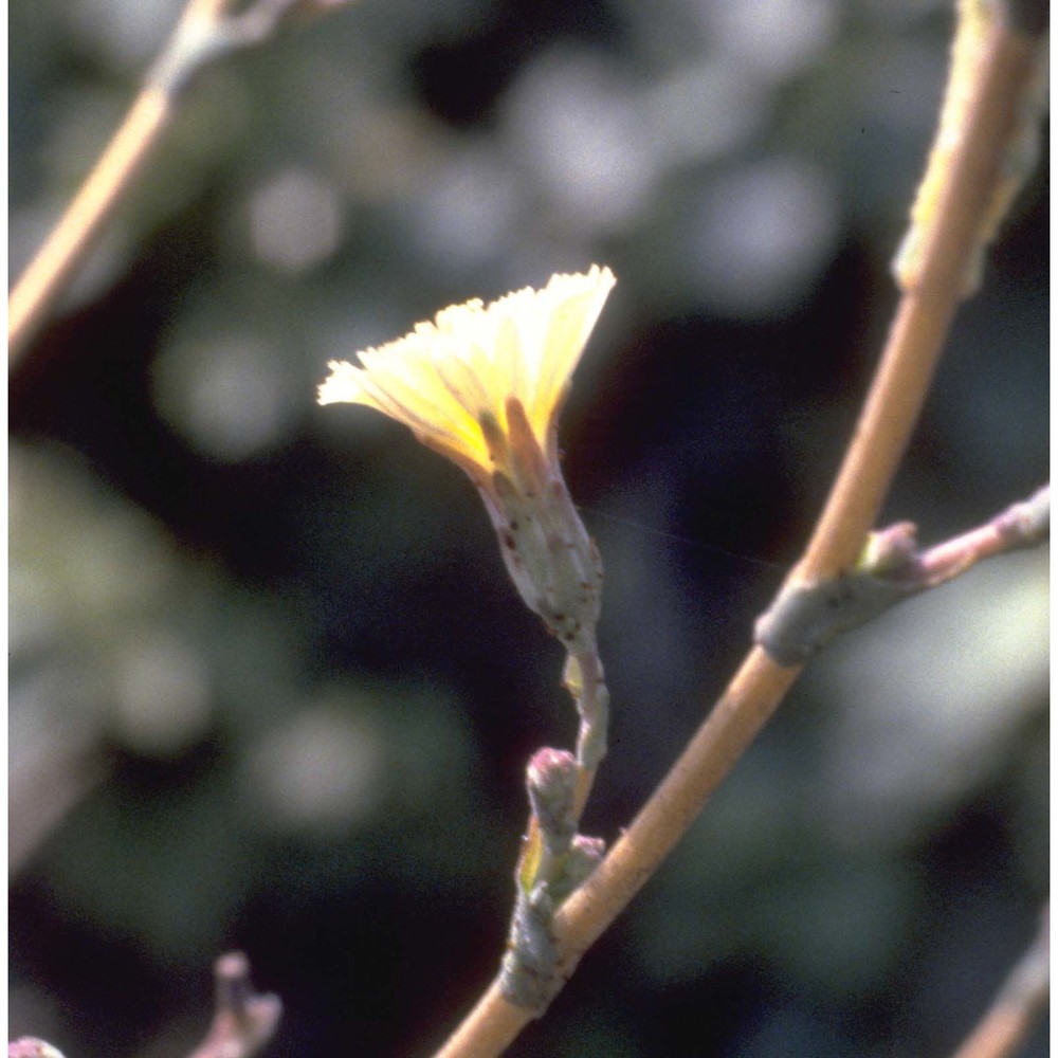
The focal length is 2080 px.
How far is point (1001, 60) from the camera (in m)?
0.07
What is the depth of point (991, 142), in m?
0.07
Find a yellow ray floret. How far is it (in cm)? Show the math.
Pixel: (478, 365)
Edges: (322, 403), (612, 287)
Apparent size = sqrt((612 - 322)^2 + (403 - 287)^2) = 312 px
Real size ≈ 1.3 cm
Depth = focal length * real size / apparent size = 2080 * 1.3 / 312 = 8.7 cm
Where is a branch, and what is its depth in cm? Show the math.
Pixel: (889, 579)
Edges: (753, 640), (1050, 505)
Apparent size = sqrt((1050 - 753)^2 + (640 - 505)^2) = 326 px
Real size ≈ 1.2 cm
Depth = focal length * real size / apparent size = 2080 * 1.2 / 326 = 7.7 cm
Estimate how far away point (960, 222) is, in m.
0.07
